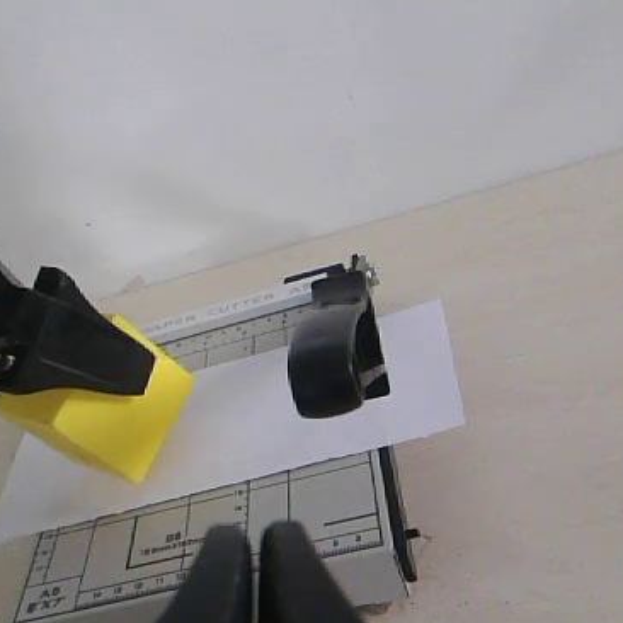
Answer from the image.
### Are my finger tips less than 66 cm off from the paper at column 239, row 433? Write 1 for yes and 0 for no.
1

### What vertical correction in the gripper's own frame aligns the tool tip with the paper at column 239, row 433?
down by 11.6 cm

